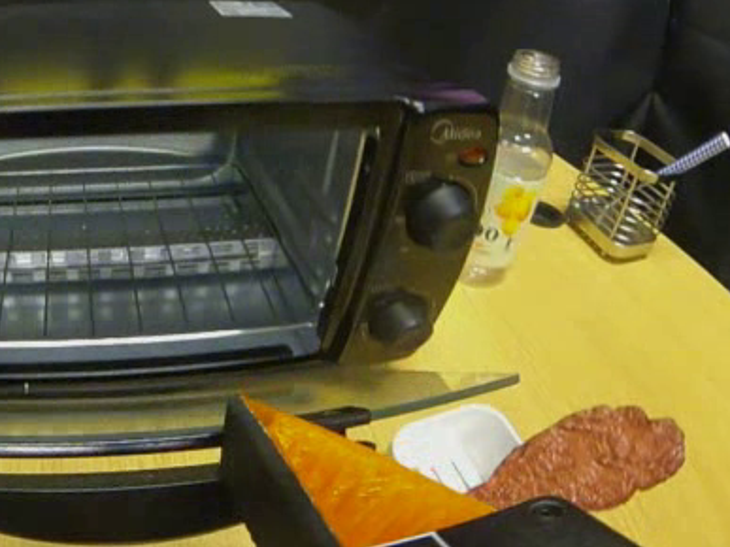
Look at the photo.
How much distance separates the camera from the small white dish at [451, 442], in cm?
The depth is 31.7 centimetres.
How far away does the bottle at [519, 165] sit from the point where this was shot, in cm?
41.2 centimetres.
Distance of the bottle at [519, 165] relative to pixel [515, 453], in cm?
Just about 21.7 centimetres.
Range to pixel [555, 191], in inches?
Estimated at 25.0 inches.
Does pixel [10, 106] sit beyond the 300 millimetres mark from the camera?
nope
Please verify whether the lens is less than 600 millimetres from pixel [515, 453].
yep
